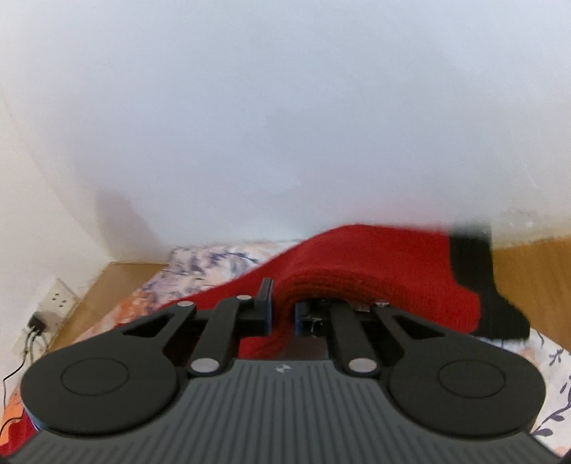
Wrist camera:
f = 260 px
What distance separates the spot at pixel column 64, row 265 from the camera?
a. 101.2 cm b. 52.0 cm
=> b. 52.0 cm
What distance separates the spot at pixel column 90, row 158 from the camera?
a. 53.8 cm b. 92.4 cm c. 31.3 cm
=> c. 31.3 cm
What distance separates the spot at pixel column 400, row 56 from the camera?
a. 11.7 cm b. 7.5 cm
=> a. 11.7 cm
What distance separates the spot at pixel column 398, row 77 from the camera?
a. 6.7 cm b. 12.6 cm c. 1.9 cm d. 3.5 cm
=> b. 12.6 cm
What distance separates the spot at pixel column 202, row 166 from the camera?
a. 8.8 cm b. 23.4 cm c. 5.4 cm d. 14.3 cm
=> b. 23.4 cm
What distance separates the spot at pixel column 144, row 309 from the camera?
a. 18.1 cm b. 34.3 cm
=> b. 34.3 cm
